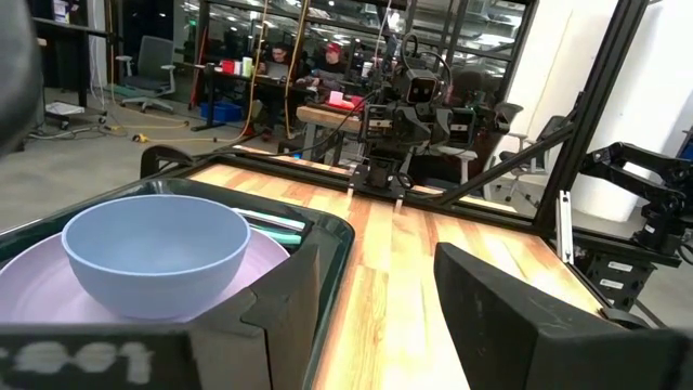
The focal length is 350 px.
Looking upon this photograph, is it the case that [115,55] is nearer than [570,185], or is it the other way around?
[570,185]

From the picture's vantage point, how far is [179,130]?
4231 millimetres

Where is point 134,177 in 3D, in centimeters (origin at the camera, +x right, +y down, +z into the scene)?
(-169.3, -16.8, 275.7)

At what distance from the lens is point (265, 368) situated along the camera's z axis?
0.184ft

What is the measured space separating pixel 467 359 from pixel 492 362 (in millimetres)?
12

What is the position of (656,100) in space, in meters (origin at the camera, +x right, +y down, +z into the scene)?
(3.222, -1.027, 3.630)

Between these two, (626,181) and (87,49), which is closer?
(626,181)

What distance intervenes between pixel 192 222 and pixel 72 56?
4.97 m

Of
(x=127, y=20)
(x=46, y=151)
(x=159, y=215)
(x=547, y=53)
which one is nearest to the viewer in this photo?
(x=159, y=215)

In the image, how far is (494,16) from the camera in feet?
13.54

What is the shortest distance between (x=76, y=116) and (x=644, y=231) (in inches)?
186.09

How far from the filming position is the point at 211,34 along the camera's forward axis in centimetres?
458.1

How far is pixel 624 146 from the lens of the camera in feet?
2.37

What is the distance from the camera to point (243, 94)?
433.7 centimetres

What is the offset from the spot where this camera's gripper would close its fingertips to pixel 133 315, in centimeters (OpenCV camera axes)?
(-17.8, 7.2, 16.1)

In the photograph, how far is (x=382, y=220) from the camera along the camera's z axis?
0.66 meters

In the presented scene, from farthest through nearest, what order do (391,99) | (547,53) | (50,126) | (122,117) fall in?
(122,117)
(547,53)
(50,126)
(391,99)

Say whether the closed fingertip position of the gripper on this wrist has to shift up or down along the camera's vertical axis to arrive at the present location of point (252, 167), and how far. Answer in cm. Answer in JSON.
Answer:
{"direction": "up", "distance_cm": 8.9}

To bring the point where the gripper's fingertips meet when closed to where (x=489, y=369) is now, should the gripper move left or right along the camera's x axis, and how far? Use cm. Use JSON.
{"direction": "right", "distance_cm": 2.0}

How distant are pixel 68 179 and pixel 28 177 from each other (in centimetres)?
22.5

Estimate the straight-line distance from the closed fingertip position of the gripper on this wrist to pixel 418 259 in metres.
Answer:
0.44

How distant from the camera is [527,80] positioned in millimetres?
3961

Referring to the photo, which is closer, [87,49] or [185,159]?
[185,159]

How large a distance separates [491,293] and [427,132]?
0.47 m

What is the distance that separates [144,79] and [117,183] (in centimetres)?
294.8

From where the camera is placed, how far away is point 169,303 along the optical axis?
26.9 cm

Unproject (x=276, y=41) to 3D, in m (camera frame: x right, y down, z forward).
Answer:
(-0.913, -1.986, 4.429)
